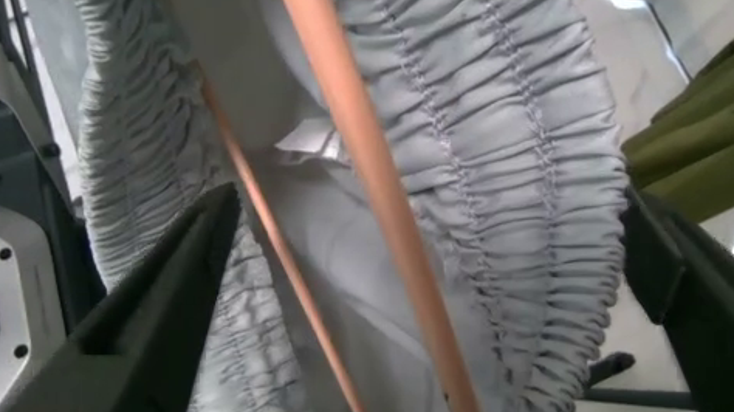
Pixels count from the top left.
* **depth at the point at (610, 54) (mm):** 1398
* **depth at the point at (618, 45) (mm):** 1409
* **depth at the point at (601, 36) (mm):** 1415
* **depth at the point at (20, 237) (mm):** 327
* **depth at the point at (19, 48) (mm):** 375
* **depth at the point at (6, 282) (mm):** 311
